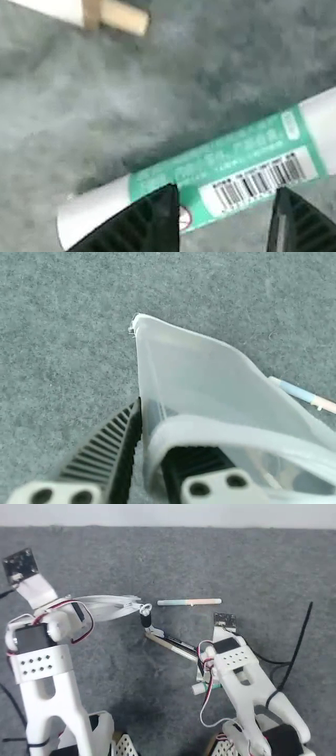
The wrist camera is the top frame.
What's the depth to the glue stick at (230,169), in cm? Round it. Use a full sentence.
The z-distance from the camera to the glue stick at (230,169) is 12 cm.
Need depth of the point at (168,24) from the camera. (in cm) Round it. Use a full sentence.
From the viewpoint of this photo, the point at (168,24) is 12 cm away.
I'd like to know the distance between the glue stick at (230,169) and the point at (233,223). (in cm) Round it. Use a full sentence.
A string stretched from the glue stick at (230,169) to the point at (233,223) would measure 4 cm.
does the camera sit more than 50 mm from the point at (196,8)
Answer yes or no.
yes
